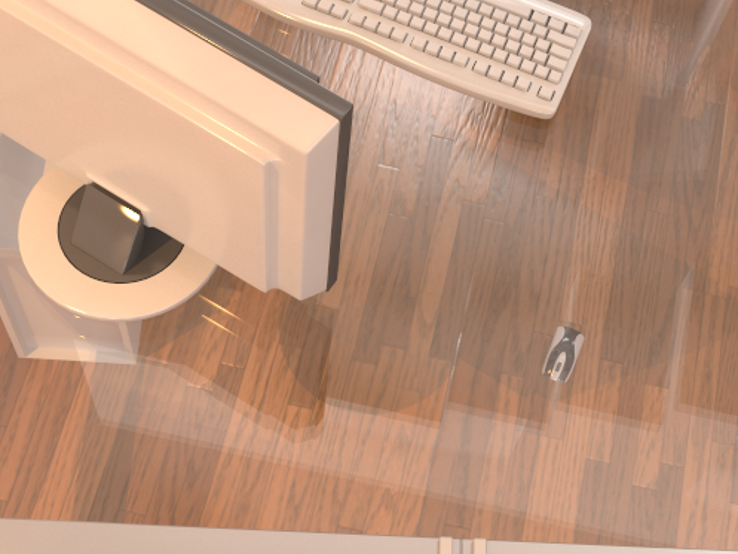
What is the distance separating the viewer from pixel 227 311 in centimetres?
160

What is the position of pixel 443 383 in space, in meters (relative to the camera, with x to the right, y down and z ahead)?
(0.09, 0.13, 1.58)

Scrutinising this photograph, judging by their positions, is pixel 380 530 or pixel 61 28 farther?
pixel 380 530

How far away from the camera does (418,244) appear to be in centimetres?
166

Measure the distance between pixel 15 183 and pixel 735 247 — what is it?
91 cm

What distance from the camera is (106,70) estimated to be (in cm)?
133

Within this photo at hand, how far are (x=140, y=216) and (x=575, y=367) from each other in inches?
21.6

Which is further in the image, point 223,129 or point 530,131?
point 530,131

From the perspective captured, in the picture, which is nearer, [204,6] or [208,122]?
[208,122]

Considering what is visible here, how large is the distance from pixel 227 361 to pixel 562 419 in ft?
1.32

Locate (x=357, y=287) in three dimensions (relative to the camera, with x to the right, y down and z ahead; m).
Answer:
(-0.01, 0.01, 1.63)

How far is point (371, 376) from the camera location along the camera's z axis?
62.0 inches

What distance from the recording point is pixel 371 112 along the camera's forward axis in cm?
174

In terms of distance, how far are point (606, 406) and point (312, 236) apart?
0.43 meters

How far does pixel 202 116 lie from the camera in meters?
1.31

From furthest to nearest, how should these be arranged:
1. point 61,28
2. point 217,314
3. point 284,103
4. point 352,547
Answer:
point 217,314 > point 352,547 > point 61,28 > point 284,103

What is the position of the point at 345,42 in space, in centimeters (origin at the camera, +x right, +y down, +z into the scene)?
(-3, -32, 178)

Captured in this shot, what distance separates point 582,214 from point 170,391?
57 centimetres

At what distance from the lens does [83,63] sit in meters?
1.34

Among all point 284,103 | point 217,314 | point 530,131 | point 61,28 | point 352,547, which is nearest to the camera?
point 284,103

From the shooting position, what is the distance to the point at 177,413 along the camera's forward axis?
1.54 m

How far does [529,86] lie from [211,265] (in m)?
0.49

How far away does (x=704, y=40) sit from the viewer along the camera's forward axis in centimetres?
183
